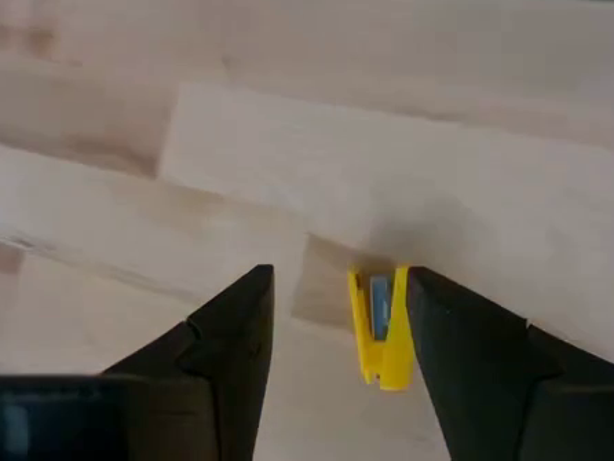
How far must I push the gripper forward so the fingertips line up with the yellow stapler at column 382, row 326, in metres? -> About 0.029 m
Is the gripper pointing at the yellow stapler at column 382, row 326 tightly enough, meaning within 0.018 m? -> No
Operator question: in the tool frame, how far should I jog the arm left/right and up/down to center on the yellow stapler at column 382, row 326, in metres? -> 0.015 m right / 0.028 m down
